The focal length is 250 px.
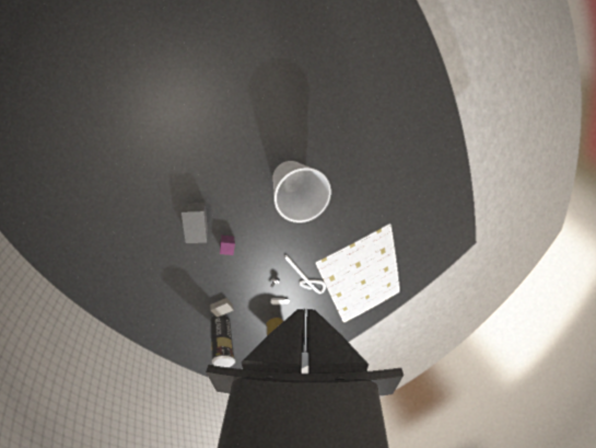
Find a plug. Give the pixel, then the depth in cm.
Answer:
[279,300], 59.7 cm

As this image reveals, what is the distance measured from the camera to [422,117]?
46.2 cm

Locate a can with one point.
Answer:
(221, 341)

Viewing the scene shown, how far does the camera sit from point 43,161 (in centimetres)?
28.4

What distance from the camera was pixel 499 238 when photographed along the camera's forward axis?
1.992 m

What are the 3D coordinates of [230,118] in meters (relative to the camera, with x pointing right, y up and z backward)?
(-0.114, 0.175, -0.374)

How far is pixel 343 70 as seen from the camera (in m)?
0.378

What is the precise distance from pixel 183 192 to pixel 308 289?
387mm

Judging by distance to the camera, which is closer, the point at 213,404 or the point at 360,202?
the point at 360,202

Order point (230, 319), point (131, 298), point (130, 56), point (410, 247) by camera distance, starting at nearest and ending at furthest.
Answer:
point (130, 56) → point (131, 298) → point (230, 319) → point (410, 247)

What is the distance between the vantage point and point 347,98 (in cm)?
40.6

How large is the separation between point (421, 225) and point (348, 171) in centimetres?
29.8

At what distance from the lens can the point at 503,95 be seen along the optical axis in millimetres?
1161

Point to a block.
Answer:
(195, 222)

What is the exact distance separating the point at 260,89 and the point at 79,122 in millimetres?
338

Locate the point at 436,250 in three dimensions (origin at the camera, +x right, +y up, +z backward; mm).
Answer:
(446, -85, -702)

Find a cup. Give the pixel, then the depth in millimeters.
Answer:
[300, 192], 459 millimeters

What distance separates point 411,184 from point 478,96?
1.271m

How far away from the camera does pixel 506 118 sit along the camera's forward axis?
4.158ft

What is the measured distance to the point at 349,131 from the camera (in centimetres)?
44.1
